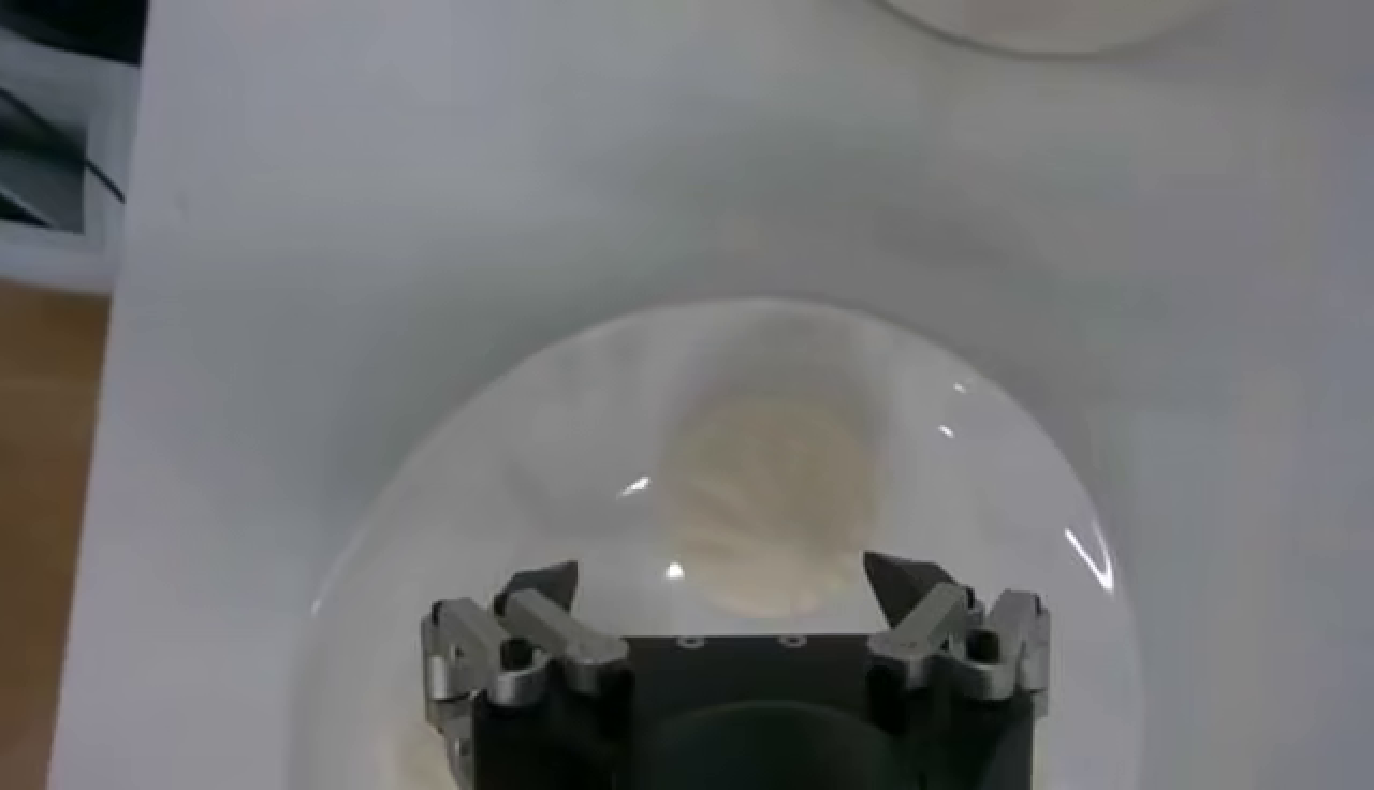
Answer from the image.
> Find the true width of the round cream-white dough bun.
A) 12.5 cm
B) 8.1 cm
B
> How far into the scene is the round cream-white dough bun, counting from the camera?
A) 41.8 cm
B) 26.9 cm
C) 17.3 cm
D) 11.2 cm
B
